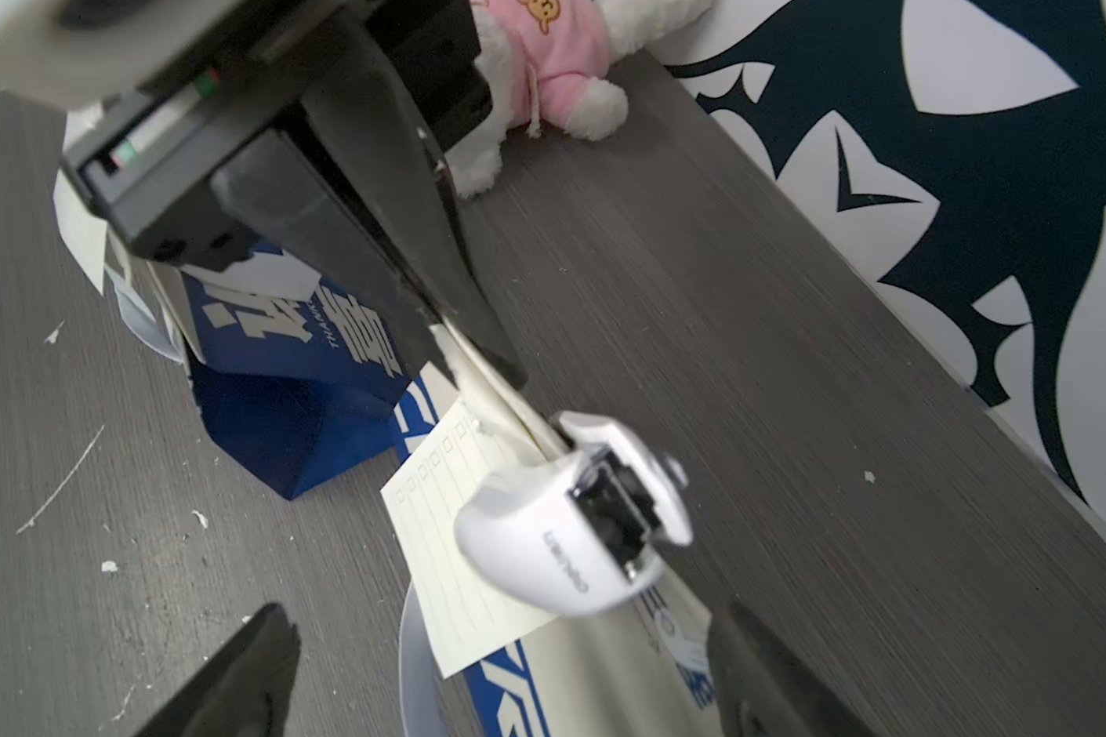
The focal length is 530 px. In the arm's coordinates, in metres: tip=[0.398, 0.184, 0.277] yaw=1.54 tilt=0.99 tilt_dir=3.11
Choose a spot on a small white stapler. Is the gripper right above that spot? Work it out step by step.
Small white stapler: pixel (577, 520)
Going straight down, the gripper lands at: (520, 637)
Error right in the image ≈ 0.009 m
Error up in the image ≈ 0.013 m
Image right, in the arm's axes = (cos(yaw), sin(yaw)) = (cos(1.54), sin(1.54)) = (0.031, 1.000)
Image up, in the arm's axes = (-sin(yaw), cos(yaw)) = (-1.000, 0.031)
Move = error right × image right + error up × image up = 0.009 × (0.031, 1.000) + 0.013 × (-1.000, 0.031) = (-0.013, 0.009) m
Target = tip + move = (0.398, 0.184) + (-0.013, 0.009) = (0.385, 0.193) m
Distance to move = √((-0.013)² + 0.009²) = 0.016 m
Lined up (within 0.02 m)? 0.016 < 0.02, so yes
